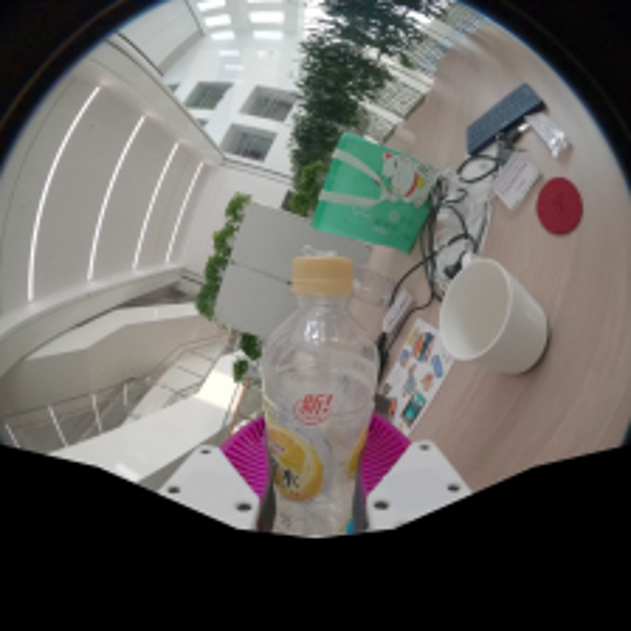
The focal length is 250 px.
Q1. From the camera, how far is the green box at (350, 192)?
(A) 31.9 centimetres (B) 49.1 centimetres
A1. B

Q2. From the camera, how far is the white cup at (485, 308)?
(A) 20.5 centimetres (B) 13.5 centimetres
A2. A

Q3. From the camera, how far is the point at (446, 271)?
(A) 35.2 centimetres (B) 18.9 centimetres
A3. A

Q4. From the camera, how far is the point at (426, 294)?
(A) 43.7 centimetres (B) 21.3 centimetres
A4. A

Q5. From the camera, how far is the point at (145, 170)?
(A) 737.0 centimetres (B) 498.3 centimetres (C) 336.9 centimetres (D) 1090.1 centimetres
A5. B

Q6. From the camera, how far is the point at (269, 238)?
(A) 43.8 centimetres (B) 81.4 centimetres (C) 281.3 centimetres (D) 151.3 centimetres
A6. C

